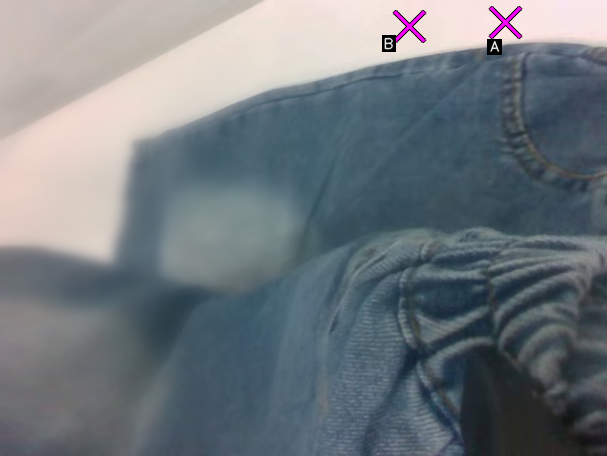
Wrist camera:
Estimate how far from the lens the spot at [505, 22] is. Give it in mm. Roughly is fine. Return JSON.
{"value_mm": 313}
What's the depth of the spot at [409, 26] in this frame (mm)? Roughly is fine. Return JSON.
{"value_mm": 355}
